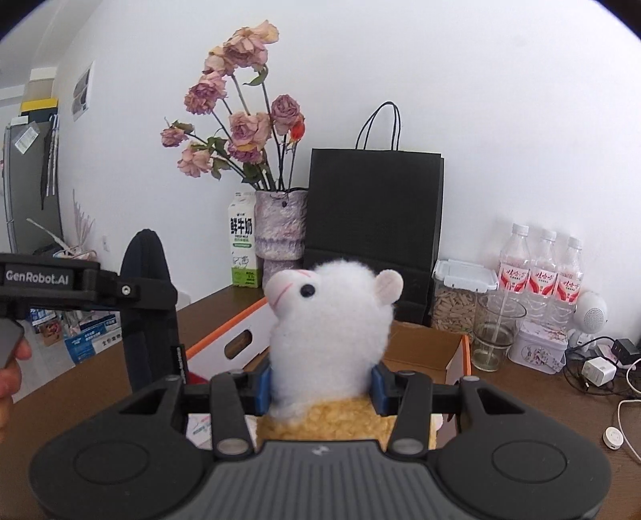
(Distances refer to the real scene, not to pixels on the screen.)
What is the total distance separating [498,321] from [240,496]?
487 mm

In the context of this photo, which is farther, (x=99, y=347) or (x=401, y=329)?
(x=99, y=347)

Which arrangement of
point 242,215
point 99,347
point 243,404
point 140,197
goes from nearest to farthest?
point 243,404 → point 242,215 → point 140,197 → point 99,347

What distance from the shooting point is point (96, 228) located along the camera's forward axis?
53.26 inches

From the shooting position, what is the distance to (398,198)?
0.479 m

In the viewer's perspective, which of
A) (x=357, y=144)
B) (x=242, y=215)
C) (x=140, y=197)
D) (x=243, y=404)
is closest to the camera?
(x=243, y=404)

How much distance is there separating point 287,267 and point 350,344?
0.545 meters

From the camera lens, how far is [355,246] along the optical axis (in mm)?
548

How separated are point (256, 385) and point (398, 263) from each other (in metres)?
0.452

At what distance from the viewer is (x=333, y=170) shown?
524 mm

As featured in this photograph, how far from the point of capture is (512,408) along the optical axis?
0.067m

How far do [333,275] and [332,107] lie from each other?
0.602 metres

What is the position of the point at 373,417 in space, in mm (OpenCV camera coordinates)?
(20, 48, 104)

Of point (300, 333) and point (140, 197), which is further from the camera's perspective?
point (140, 197)

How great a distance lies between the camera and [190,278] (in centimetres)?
100.5

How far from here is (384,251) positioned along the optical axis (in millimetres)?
522

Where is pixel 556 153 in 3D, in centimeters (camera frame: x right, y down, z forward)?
(45.0, -26.1, 39.3)

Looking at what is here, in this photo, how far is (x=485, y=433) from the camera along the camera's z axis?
0.056 metres

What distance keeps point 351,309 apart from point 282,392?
4.4cm

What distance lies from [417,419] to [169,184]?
1.100 meters

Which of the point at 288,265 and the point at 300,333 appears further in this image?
the point at 288,265

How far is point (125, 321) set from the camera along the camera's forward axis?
16.3 centimetres

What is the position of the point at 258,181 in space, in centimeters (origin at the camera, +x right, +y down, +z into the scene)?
(-13.5, -23.2, 59.8)
